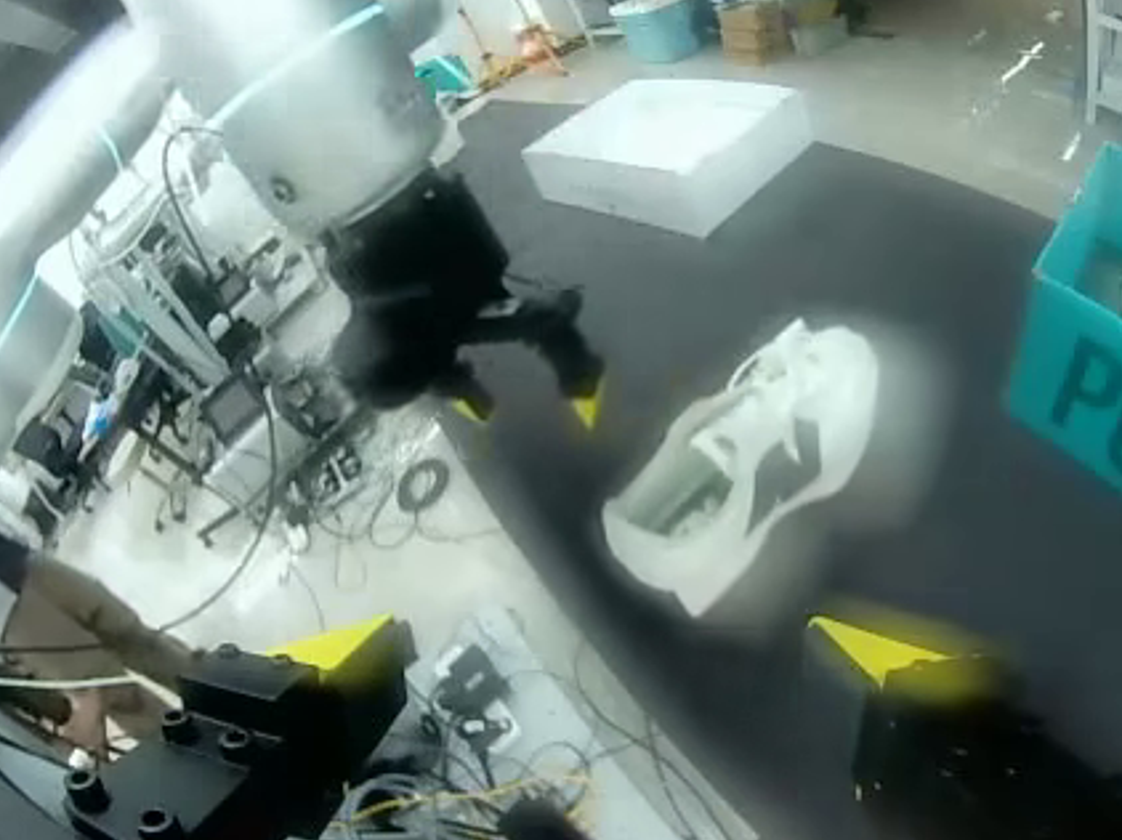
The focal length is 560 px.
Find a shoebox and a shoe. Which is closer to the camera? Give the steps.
Shoebox: at (666, 152), depth: about 68.7 cm
Shoe: at (772, 445), depth: about 40.2 cm
Depths: 40.2 < 68.7
Closer: shoe
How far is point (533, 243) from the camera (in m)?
0.86
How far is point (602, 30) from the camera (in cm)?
399.0
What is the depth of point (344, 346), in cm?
26.9
